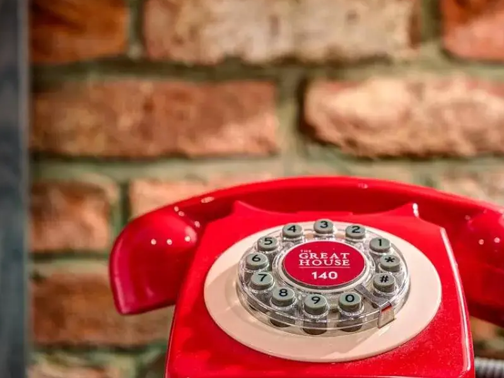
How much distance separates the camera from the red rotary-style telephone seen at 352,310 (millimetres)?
857 mm.

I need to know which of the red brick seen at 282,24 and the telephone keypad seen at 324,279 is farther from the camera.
The red brick.

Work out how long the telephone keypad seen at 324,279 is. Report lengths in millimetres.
89 mm.

